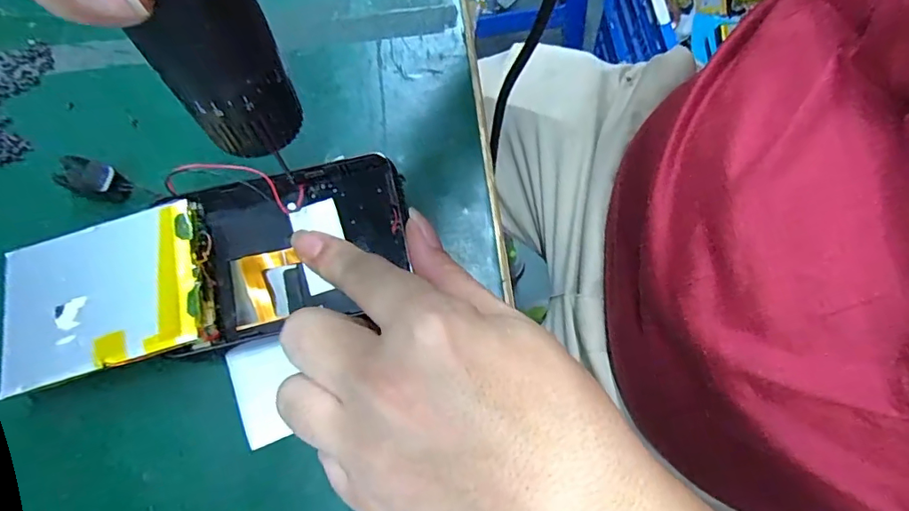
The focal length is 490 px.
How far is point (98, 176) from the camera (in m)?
0.214
